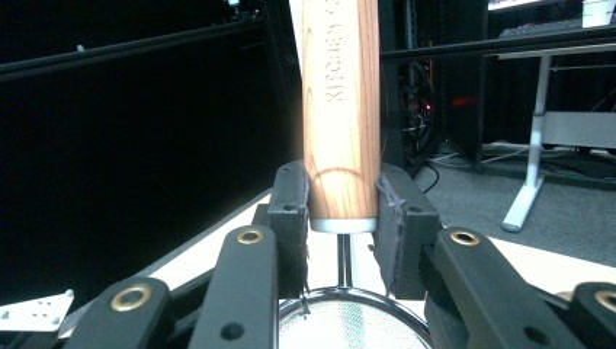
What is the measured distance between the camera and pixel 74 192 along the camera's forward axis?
969mm

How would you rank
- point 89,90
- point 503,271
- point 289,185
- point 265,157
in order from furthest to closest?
point 265,157 > point 89,90 > point 289,185 > point 503,271

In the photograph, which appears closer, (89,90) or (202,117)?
(89,90)

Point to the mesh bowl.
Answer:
(352, 323)

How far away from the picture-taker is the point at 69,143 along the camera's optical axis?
0.944 meters

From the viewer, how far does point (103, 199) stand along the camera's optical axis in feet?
3.377

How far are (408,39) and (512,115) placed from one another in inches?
29.03

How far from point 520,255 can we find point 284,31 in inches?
48.70

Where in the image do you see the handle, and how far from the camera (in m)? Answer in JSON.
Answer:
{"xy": [339, 109], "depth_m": 0.095}

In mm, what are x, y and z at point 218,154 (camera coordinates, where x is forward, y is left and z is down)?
(1332, 374, -81)

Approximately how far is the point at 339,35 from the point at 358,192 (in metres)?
0.047

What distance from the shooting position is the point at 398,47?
5.612 feet

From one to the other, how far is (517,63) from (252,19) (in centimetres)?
139.9

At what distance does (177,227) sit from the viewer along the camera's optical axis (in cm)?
123.0

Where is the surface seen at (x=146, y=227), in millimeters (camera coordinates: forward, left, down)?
(1140, 585, 194)

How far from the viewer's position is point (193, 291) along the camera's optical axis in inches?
2.55

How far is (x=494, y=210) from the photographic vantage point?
4.562ft

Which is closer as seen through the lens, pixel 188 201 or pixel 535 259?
pixel 535 259

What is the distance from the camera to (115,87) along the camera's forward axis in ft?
3.338
